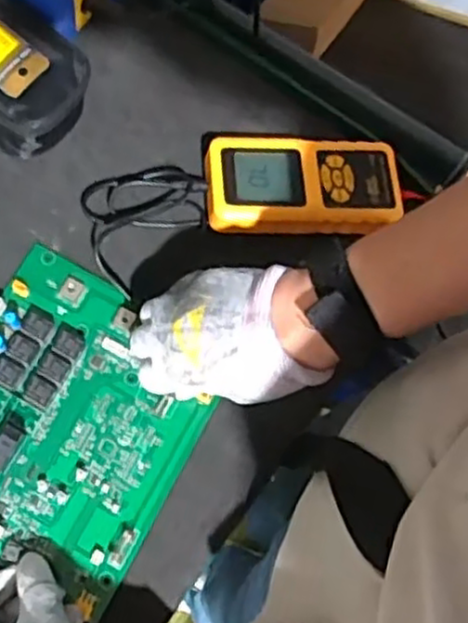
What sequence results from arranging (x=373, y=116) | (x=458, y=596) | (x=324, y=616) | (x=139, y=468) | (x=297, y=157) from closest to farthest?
(x=458, y=596) < (x=324, y=616) < (x=139, y=468) < (x=297, y=157) < (x=373, y=116)

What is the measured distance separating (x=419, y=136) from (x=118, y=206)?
28.1 centimetres

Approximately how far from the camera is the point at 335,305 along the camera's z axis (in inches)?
15.38

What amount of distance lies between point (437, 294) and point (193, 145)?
0.828 ft

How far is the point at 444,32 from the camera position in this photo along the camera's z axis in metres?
0.992

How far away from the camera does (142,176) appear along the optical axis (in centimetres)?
54.5

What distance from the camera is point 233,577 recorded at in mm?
653

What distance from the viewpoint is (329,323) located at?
393 millimetres

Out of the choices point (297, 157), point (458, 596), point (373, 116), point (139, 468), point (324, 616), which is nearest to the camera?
point (458, 596)

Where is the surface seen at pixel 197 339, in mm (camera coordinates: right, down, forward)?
(-23, 16, 409)

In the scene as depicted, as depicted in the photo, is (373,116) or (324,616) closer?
(324,616)

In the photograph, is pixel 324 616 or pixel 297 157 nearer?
pixel 324 616

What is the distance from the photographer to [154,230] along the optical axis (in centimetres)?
53.8

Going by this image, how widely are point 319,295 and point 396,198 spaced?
0.186 meters

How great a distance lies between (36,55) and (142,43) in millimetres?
104

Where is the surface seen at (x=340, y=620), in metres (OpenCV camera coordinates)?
(0.049, 0.150, 0.361)

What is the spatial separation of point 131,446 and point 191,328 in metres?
0.116

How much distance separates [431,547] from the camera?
300mm

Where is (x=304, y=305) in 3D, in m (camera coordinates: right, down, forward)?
(0.036, -0.003, 0.401)

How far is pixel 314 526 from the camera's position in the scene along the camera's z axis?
403 mm

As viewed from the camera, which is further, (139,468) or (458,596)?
(139,468)

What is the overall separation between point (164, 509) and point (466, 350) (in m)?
0.213

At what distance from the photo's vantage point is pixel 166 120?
566 millimetres
